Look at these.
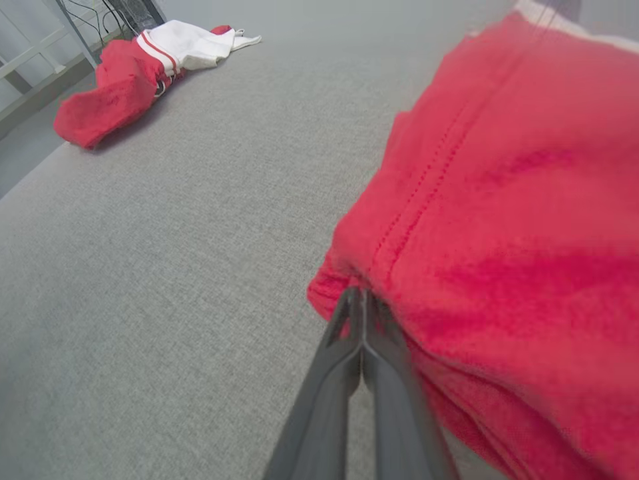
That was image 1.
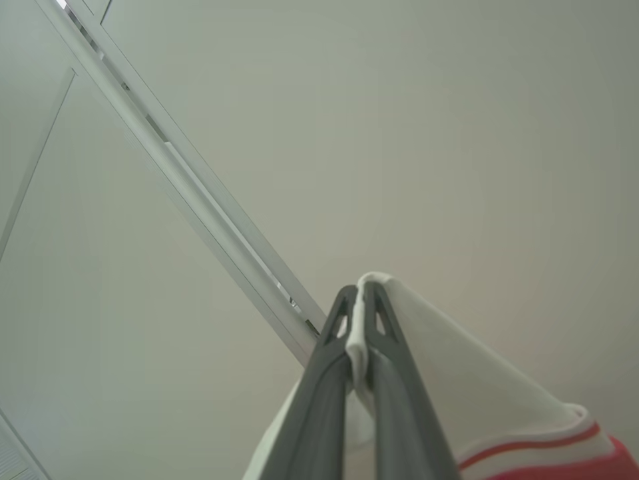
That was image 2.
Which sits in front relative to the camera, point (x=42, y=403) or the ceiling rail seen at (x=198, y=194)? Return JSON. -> {"answer": "ceiling rail seen at (x=198, y=194)"}
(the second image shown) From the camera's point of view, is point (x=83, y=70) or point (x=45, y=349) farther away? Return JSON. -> {"answer": "point (x=45, y=349)"}
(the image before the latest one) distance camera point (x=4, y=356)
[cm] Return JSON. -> {"answer_cm": 20.0}
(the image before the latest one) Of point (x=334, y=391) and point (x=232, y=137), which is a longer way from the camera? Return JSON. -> {"answer": "point (x=232, y=137)"}
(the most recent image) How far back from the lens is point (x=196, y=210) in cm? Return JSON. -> {"answer_cm": 45.1}
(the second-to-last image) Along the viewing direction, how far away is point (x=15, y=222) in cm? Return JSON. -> {"answer_cm": 30.0}
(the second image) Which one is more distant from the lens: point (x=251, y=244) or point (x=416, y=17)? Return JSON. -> {"answer": "point (x=251, y=244)"}
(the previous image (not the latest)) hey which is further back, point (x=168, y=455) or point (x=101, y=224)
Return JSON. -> {"answer": "point (x=101, y=224)"}
